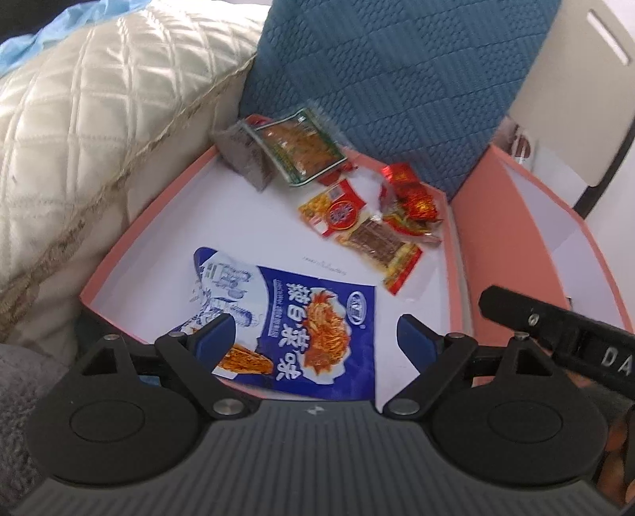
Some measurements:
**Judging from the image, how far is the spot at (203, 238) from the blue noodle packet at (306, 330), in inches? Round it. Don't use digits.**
five inches

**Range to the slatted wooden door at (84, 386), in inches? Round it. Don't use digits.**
not in the image

